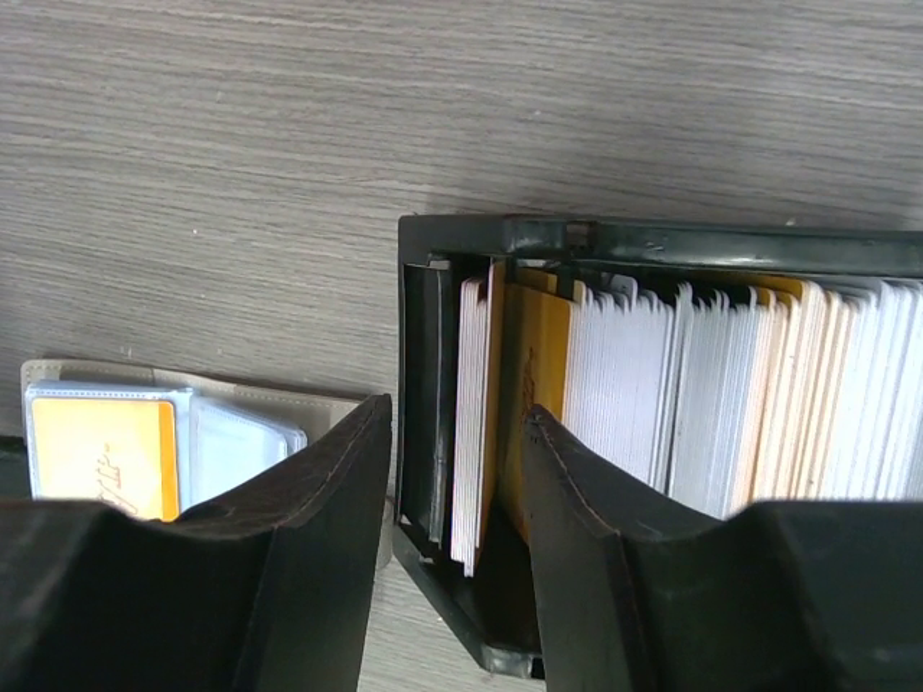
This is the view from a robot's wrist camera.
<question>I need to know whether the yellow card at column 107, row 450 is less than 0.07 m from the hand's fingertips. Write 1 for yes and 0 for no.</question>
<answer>0</answer>
